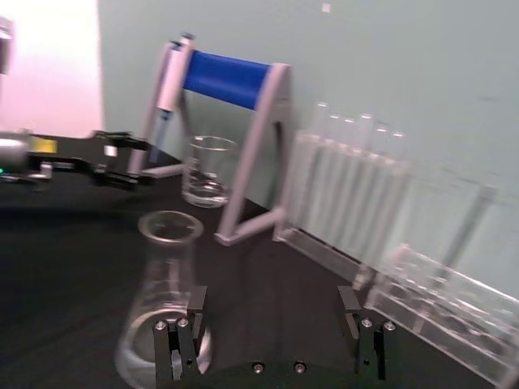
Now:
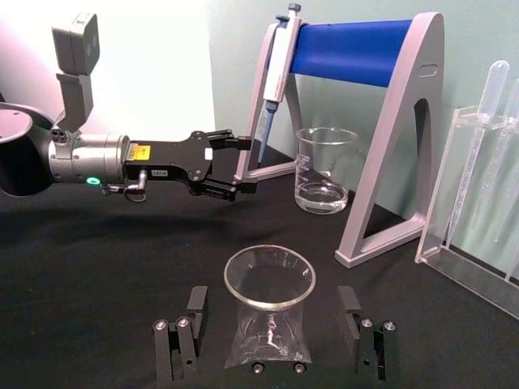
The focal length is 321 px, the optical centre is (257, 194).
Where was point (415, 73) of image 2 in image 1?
[273, 103]
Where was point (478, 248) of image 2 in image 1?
[316, 229]
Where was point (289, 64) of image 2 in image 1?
[182, 81]
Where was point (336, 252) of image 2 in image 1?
[217, 235]
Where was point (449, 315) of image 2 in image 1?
[293, 272]
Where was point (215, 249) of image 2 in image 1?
[113, 235]
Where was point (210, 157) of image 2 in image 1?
[111, 154]
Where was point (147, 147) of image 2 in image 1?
[54, 142]
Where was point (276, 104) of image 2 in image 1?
[169, 113]
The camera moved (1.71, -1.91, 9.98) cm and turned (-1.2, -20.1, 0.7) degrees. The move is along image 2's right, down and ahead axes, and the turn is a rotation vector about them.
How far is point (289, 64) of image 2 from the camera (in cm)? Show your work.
Match in image 1: (182, 81)
Lens distortion: small
With the camera's turn undone = (182, 81) rotated by (1.2, 20.1, -0.7) degrees = (295, 76)
Disparity in y = 76 − 64 = 12 px
Pixels from centre = 76 − 194 = -118 px
Depth = (focal length × move down − pixels from centre × move ahead) / disparity = (321 × (-1.91) − (-118) × 9.98) / 12 = (-613.11 − (-1177.64)) / 12 = 564.53 / 12 = 47.0 cm
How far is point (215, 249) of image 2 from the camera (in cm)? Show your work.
Match in image 1: (113, 235)
Lens distortion: small
With the camera's turn undone = (113, 235) rotated by (1.2, 20.1, -0.7) degrees = (235, 226)
Disparity in y = 226 − 249 = -23 px
Pixels from centre = 226 − 194 = 32 px
Depth = (focal length × move down − pixels from centre × move ahead) / disparity = (321 × (-1.91) − 32 × 9.98) / (-23) = (-613.11 − 319.36) / (-23) = -932.47 / (-23) = 40.5 cm
